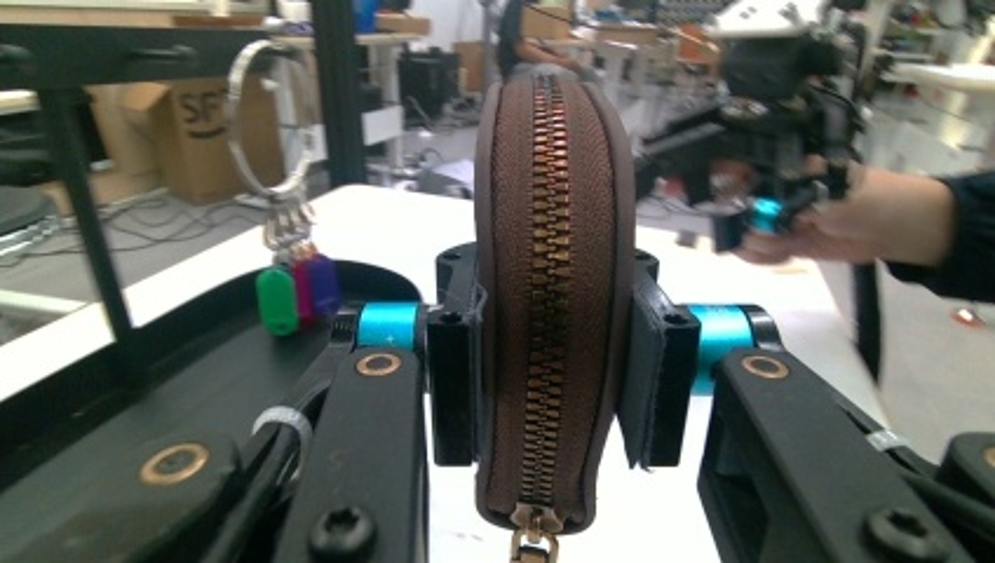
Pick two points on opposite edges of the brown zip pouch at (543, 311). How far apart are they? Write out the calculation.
Actual size ≈ 2.4 cm
Opposite edges: (484, 310), (627, 314)
Size in the image = sqrt((627 - 484)^2 + (314 - 310)^2) = 143 px
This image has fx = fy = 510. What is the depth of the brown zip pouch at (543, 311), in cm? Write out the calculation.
Depth = focal length * actual size / size in the image = 510 * 2.4 / 143 = 8.6 cm
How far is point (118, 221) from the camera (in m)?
2.105
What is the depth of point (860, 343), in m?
0.383
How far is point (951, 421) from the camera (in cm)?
129.4
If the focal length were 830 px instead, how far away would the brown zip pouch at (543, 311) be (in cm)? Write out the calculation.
Depth = focal length * actual size / size in the image = 830 * 2.4 / 143 = 13.9 cm
